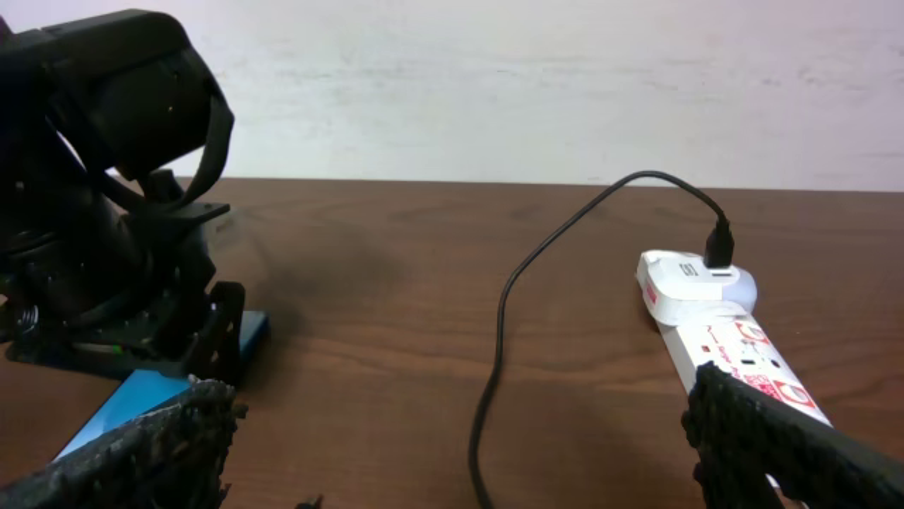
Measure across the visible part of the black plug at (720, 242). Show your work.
Real size ~ 3.4 cm
Edge pixels: (716, 267), (724, 220)
Size in the image = sqrt((724 - 716)**2 + (267 - 220)**2) = 48 px
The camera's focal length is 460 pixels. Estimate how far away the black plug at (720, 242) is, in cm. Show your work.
Distance from the camera = focal length * real size / size in the image = 460 * 3.4 / 48 = 32.6 cm
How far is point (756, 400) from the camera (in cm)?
7.7
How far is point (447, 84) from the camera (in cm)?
56.6
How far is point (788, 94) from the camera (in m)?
0.527
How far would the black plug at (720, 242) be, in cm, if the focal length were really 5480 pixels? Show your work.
Distance from the camera = focal length * real size / size in the image = 5480 * 3.4 / 48 = 388.2 cm
